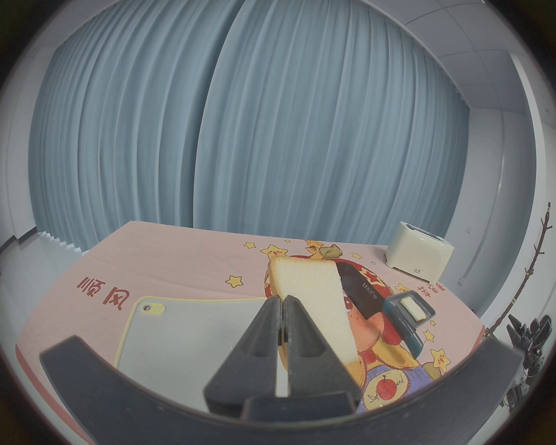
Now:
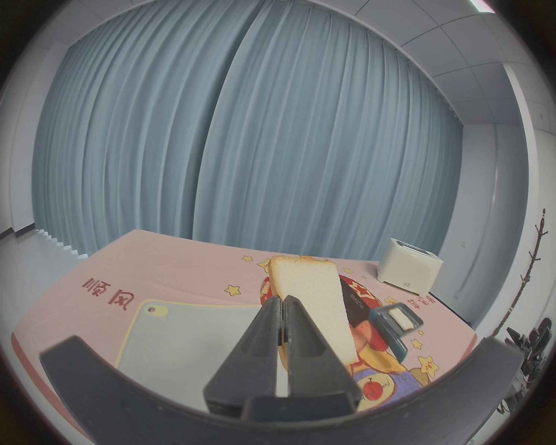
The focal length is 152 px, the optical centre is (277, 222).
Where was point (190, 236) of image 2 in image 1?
[191, 224]
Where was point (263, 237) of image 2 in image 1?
[266, 222]
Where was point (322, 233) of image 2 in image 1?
[326, 216]
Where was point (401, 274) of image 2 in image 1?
[411, 259]
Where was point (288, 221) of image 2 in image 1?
[291, 205]
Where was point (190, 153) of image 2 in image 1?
[185, 139]
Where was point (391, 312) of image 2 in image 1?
[403, 301]
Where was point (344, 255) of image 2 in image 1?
[349, 238]
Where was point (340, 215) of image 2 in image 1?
[345, 197]
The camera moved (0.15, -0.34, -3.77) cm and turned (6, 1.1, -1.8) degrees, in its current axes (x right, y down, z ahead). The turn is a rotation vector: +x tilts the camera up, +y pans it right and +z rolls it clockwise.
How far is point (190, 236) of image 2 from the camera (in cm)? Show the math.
Match in image 1: (191, 224)
Lens distortion: too large to triangulate
Depth ~ 98.2 cm
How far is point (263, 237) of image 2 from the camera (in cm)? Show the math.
Match in image 1: (266, 222)
Lens distortion: small
Corrected for the turn = (266, 222) rotated by (-6, -1.1, 1.8) degrees = (263, 238)
Shift in y = 238 - 237 = 1 px, too small to triangulate
Depth ~ 110.1 cm
